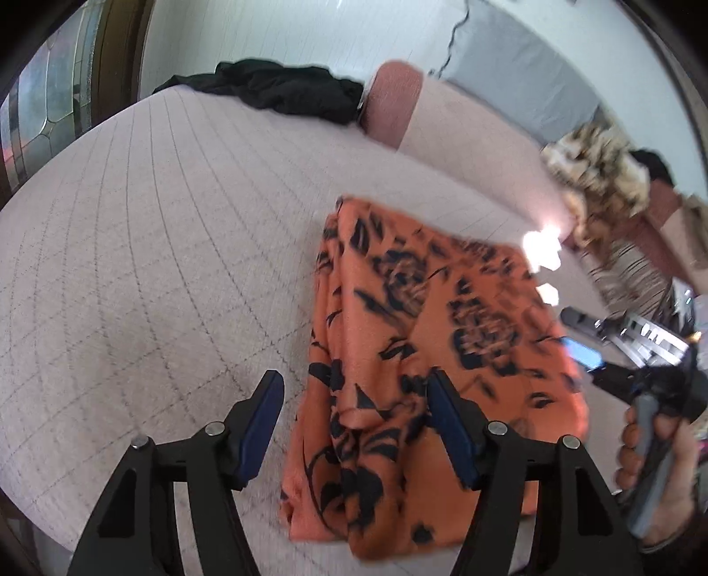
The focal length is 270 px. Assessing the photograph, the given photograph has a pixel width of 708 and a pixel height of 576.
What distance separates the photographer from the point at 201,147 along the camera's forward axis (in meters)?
0.277

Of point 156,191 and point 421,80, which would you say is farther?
point 421,80

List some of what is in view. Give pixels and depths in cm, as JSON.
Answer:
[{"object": "black garment", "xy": [282, 87], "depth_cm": 36.6}, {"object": "pink pillow", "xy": [393, 102], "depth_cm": 47.7}, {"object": "pale quilted bed", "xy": [154, 248], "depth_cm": 17.5}]

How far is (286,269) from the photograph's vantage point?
21.0cm

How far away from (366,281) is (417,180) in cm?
33.4

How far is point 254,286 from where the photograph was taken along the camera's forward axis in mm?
189

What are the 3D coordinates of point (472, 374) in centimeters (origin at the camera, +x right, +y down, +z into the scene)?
(8.5, 5.1, 17.5)

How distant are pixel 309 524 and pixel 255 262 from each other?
184mm

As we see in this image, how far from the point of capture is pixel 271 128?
36.4 centimetres

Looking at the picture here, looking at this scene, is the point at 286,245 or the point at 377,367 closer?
the point at 377,367

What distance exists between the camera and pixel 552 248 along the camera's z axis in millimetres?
566

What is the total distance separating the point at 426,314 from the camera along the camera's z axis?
0.192m

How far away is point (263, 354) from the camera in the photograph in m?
0.163

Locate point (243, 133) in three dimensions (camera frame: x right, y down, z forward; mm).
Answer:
(-167, -258, 329)

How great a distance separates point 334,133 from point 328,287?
38.5 cm

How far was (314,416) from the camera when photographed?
140mm

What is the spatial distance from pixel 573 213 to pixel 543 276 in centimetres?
44.6

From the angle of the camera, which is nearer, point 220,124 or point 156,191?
point 156,191
